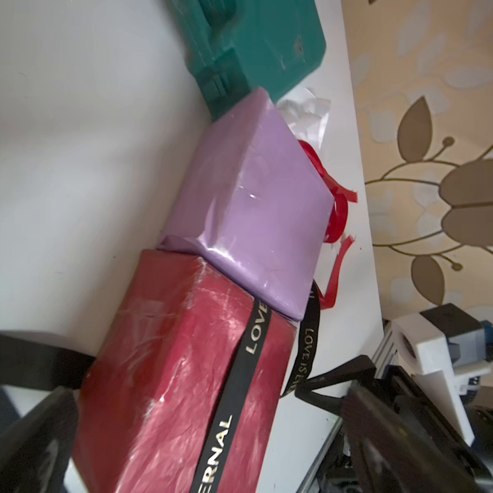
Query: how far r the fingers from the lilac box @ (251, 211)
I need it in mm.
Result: 133 mm.
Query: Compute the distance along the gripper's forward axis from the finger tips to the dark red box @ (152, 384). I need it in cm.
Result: 4.0 cm.
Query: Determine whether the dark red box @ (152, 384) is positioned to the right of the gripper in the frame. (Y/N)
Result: N.
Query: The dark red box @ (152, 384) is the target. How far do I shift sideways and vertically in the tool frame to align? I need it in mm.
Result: Left 32 mm, down 43 mm.
